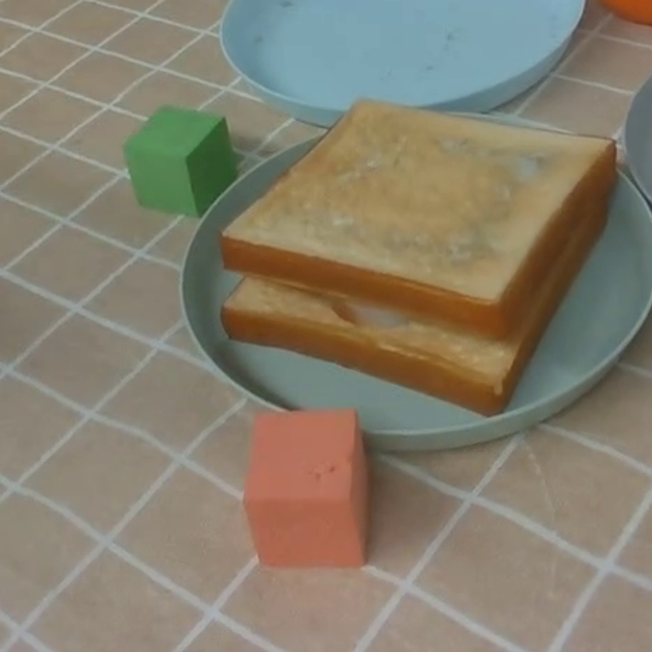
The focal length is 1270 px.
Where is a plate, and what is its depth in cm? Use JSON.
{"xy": [417, 11], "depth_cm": 67.9}
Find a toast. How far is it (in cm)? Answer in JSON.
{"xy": [417, 220], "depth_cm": 47.5}
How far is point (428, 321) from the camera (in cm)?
45.3
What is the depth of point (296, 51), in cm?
67.0
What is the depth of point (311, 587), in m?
0.411
